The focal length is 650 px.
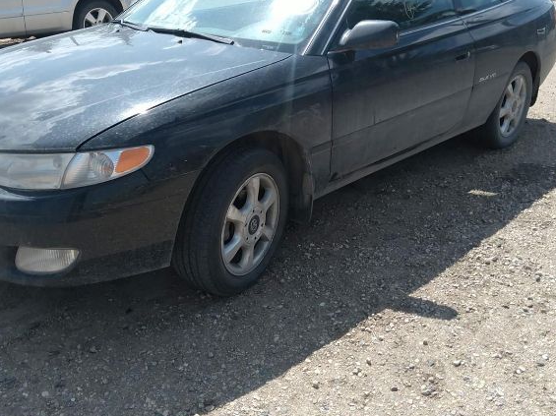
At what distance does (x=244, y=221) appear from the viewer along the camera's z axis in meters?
3.15

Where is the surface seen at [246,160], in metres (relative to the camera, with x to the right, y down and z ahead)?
(-0.15, -0.22, 3.01)

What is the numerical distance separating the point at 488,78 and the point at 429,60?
0.88 metres

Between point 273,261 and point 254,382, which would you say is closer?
point 254,382

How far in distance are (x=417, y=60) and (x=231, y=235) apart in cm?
171

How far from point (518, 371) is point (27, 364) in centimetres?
208

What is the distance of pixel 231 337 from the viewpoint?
117 inches

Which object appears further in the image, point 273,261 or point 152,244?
point 273,261

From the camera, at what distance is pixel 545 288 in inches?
137

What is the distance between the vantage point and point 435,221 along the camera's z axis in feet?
13.8

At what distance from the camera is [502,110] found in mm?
5253

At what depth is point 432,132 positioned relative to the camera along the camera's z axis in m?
4.38

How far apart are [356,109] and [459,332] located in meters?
1.29

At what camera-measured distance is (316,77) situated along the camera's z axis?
10.9ft

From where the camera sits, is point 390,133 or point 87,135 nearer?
point 87,135

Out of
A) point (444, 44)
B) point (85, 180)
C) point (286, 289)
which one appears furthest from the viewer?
point (444, 44)

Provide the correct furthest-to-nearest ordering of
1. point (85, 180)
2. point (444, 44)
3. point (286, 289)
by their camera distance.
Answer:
point (444, 44), point (286, 289), point (85, 180)

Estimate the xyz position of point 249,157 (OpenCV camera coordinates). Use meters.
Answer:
(-0.13, -0.24, 3.03)

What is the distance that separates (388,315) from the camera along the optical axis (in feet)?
10.5

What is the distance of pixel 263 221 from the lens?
130 inches

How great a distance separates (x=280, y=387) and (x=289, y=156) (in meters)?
1.22

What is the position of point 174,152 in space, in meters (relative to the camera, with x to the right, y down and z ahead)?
(-0.44, -0.23, 2.72)

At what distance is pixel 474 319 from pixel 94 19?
7676 mm
